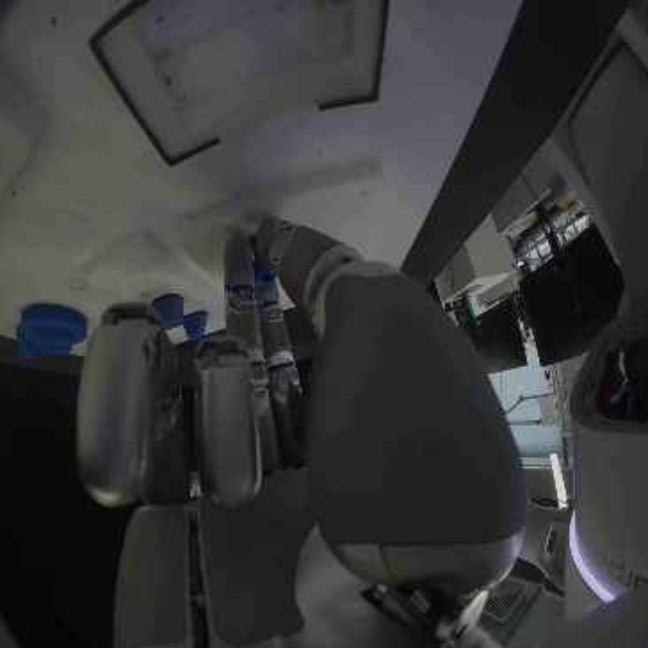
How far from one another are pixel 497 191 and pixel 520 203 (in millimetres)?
887

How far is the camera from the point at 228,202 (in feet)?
0.35

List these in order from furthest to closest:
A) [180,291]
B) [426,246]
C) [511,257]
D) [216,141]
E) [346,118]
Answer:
[511,257] > [426,246] > [180,291] > [346,118] > [216,141]

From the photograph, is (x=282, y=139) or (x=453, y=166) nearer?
(x=282, y=139)

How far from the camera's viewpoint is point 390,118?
0.286 feet

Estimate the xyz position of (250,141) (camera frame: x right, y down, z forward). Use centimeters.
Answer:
(-2.9, -5.8, 8.3)

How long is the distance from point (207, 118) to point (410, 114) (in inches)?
3.26

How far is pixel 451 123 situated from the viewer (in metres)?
0.09

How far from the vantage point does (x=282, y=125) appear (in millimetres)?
81

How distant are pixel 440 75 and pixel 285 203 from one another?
85 millimetres

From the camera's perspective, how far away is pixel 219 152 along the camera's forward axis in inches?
3.23

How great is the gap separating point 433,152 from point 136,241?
0.539 ft

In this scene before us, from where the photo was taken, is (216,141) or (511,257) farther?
(511,257)

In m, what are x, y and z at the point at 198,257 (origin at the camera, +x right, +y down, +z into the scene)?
(-0.075, -0.032, 0.130)

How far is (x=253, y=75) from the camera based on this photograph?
0.05 meters

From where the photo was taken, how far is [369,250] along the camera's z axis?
18.8 centimetres

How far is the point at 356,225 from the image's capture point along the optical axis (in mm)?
150

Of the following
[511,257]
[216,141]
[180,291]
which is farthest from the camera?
[511,257]

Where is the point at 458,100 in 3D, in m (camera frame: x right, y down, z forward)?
(0.062, -0.082, 0.082)

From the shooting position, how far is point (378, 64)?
0.05m

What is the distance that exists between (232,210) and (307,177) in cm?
3.8

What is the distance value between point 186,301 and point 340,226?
0.406 feet

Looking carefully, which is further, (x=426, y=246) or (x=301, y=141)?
(x=426, y=246)
